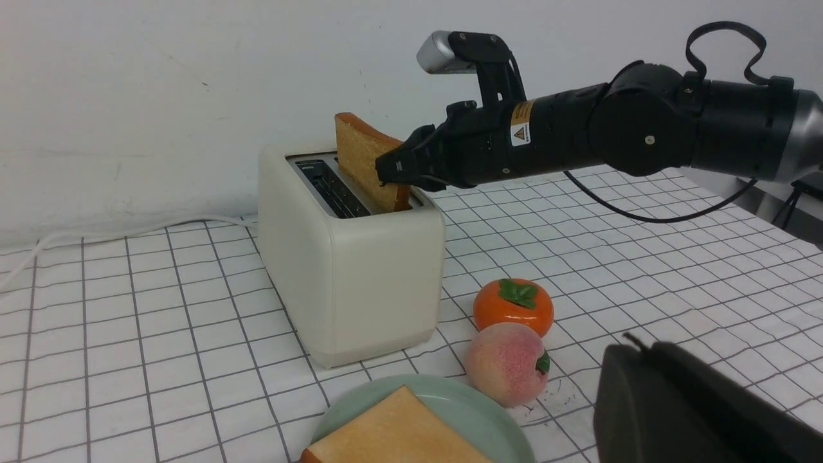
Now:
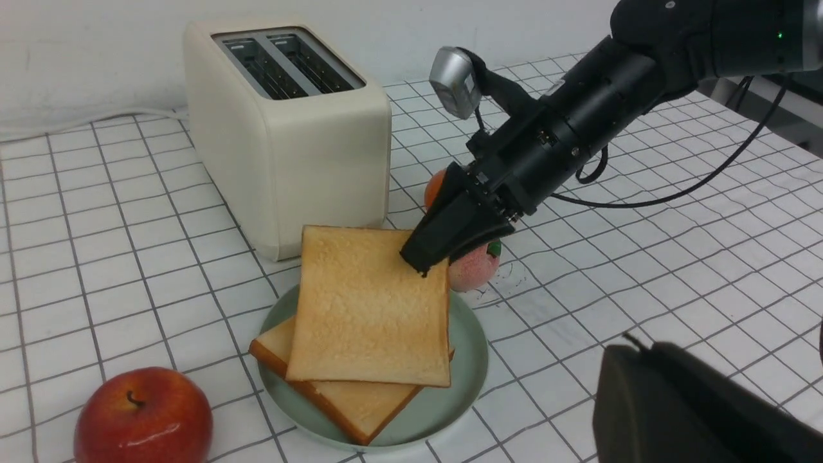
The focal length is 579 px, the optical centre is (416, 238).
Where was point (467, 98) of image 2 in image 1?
moved
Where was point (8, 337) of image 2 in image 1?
[75, 433]
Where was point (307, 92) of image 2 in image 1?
[368, 210]
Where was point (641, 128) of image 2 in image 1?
[687, 244]
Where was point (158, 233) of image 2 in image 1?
[220, 335]
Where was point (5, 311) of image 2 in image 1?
[75, 407]
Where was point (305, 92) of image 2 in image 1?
[367, 210]
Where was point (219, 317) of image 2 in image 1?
[272, 423]
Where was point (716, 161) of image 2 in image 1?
[766, 280]
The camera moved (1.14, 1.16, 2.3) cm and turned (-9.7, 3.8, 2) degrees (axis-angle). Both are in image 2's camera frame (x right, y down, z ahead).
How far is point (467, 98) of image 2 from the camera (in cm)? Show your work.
Match in image 1: it moved, so can't triangulate
Estimated depth ≈ 40.3 cm
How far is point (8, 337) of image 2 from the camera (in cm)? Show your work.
Match in image 1: (75, 433)
Lens distortion: small
With the camera's turn undone = (75, 433) rotated by (9.7, -3.8, -2) degrees = (43, 347)
Shift in x = 43 - 8 = 35 px
Pixels from centre = 43 - 416 = -373 px
Depth = (focal length * move right - pixels from centre * move ahead) / shift = (579 * 1.14 - (-373) * 2.3) / 35 = (660.06 - (-857.9)) / 35 = 1517.96 / 35 = 43.4 cm
